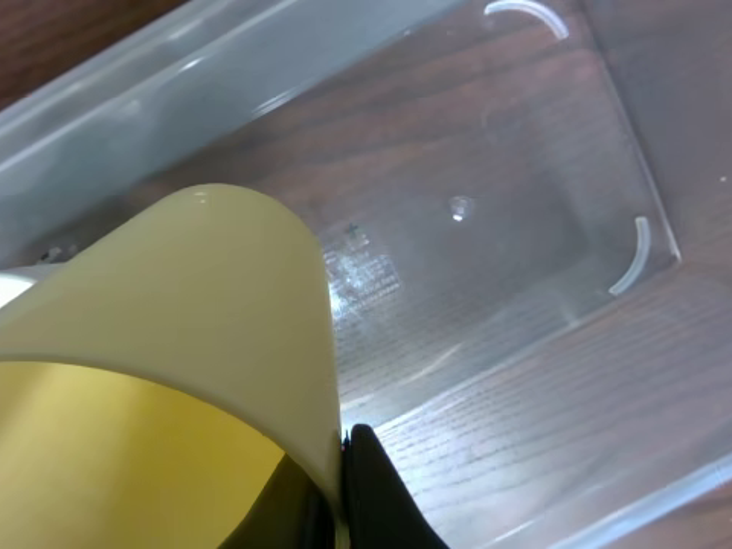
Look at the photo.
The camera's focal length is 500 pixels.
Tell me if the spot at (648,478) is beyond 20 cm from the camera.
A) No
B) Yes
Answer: B
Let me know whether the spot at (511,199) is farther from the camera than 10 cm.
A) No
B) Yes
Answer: B
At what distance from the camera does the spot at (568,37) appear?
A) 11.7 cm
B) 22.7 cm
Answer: B
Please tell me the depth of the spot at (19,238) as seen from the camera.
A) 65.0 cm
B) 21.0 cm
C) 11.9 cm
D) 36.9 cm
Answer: B
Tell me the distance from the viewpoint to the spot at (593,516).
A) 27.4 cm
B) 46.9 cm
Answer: A
